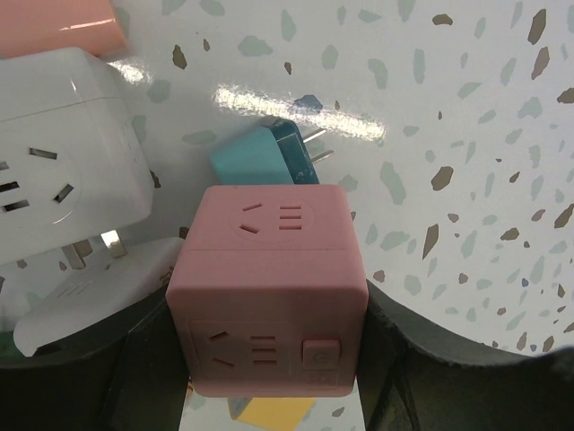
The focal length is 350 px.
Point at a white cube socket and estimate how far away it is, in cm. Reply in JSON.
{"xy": [63, 170], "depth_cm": 11.1}
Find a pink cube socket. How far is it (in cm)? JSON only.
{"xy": [269, 288], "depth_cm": 9.8}
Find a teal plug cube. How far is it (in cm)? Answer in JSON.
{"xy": [264, 157], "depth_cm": 16.5}
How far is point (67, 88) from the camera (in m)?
0.105
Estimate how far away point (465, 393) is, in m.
0.049
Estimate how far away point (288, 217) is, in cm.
12.4
